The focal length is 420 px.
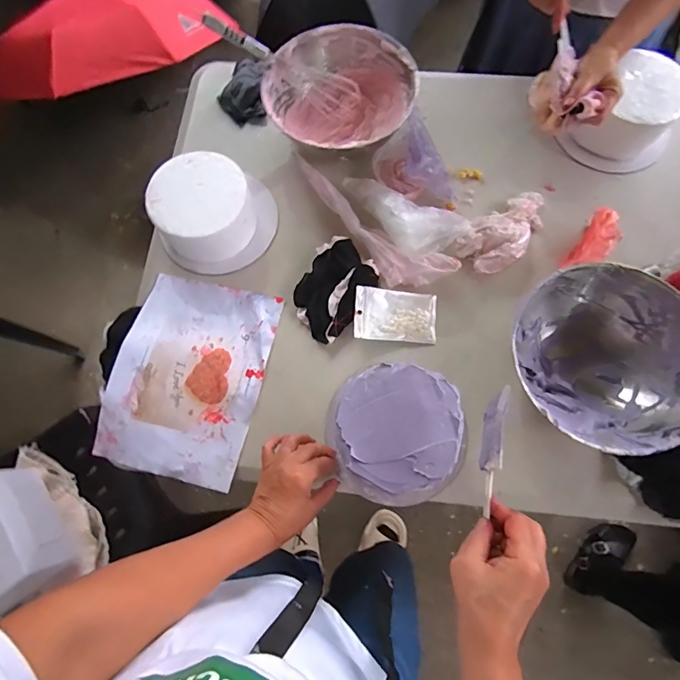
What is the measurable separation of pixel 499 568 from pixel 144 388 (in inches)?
20.14

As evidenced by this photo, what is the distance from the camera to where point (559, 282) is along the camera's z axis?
1.926ft

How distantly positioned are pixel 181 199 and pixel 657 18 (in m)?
0.728

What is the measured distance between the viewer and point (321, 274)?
0.660 meters

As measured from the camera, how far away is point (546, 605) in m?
1.229

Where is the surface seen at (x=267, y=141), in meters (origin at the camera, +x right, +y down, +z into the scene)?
(-0.134, -0.368, 0.769)

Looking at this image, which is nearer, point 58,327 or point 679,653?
point 679,653

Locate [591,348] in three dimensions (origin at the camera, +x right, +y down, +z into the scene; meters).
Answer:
(0.376, 0.013, 0.621)

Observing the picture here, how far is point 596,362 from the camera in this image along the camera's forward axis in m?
0.620

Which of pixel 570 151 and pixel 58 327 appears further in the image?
pixel 58 327

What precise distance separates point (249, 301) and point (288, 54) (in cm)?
43.1

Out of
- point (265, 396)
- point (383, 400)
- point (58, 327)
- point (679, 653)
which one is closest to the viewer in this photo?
point (383, 400)

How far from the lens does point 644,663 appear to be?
1168 mm

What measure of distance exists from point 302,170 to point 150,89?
121.4 centimetres

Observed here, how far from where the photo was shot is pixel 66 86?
141.4 centimetres

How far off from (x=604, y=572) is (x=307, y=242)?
1.272 metres

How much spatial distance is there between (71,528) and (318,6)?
1916 millimetres

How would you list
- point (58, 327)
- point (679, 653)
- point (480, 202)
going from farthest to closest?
point (58, 327), point (679, 653), point (480, 202)

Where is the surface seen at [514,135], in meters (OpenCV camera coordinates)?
(0.310, -0.364, 0.738)

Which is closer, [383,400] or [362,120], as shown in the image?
[383,400]

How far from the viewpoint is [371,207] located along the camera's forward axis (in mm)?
682

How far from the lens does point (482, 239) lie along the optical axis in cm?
64.0

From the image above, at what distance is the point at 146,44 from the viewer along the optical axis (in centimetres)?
142.3
